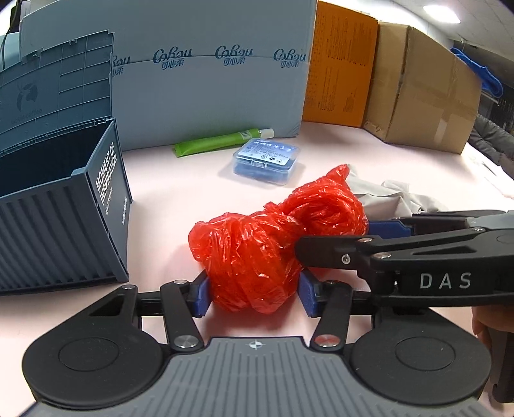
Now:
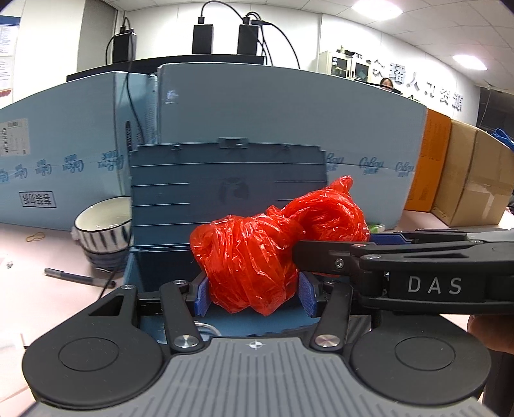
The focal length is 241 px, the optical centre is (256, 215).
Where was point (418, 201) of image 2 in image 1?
[342, 113]
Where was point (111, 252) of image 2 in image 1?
out of view
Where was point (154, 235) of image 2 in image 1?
out of view
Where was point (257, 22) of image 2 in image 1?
out of view
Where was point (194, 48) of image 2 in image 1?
out of view
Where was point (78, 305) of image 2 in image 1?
out of view
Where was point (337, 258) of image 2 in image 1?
on the gripper
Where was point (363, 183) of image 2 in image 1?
[226, 76]
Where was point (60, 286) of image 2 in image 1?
out of view
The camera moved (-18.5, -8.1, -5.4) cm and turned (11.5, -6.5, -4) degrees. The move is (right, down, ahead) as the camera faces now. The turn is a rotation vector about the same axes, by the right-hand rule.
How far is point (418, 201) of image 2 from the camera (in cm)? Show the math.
In image 1: (342, 113)
Lens distortion: too large to triangulate
Depth by eye ≈ 56.0 cm
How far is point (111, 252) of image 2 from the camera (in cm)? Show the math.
In image 1: out of view, so can't triangulate
Depth by eye ≈ 26.6 cm
